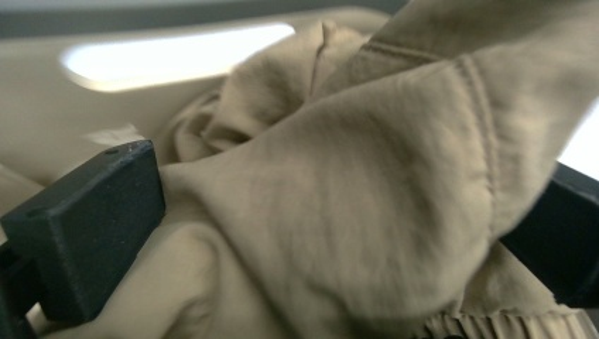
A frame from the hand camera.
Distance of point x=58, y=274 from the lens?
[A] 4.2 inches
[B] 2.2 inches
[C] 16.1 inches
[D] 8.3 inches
B
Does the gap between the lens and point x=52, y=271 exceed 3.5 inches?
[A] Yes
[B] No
B
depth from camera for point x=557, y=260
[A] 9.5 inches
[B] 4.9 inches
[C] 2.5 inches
C
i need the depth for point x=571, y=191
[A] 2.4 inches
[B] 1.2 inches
A
